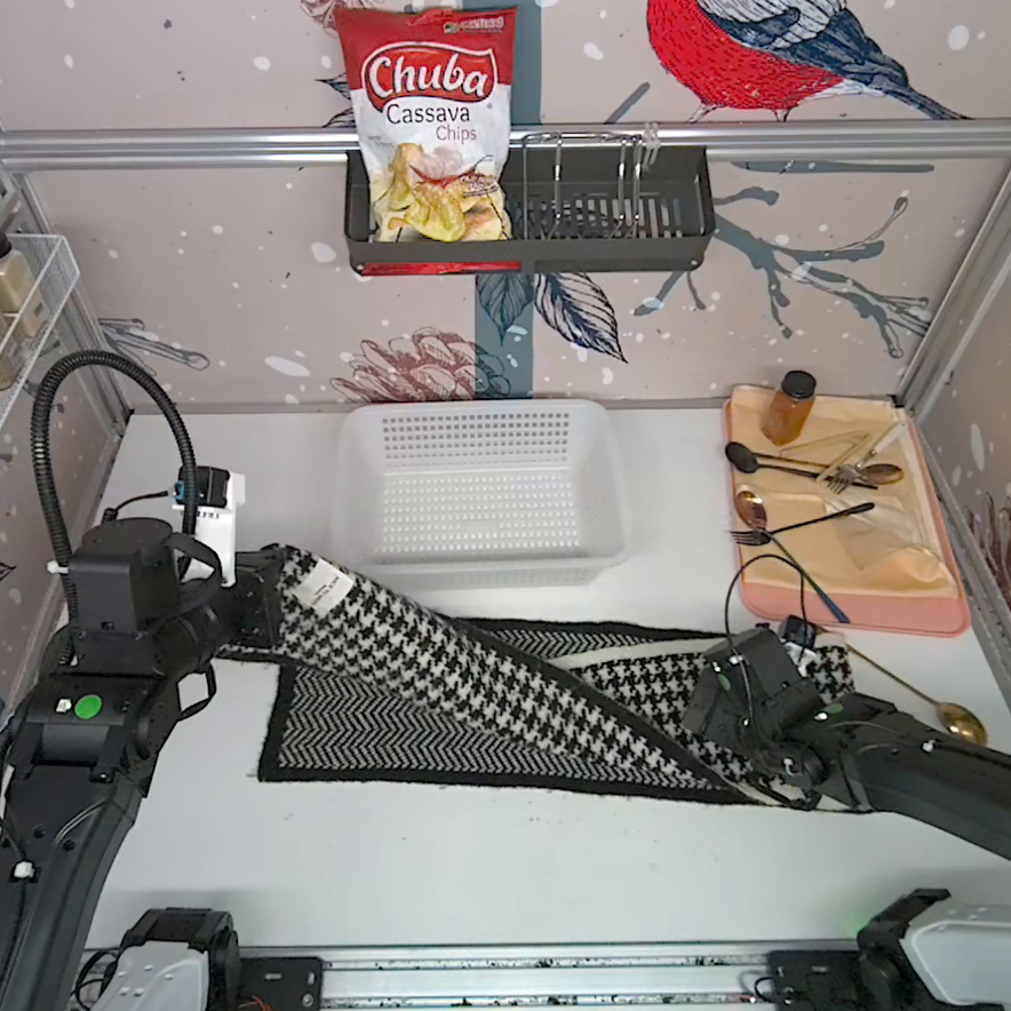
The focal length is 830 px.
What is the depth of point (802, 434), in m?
1.184
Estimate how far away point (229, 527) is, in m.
0.648
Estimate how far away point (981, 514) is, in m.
1.118
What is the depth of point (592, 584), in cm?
104.7
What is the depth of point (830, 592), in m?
1.016
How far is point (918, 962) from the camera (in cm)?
62.7
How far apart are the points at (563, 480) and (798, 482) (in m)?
0.321
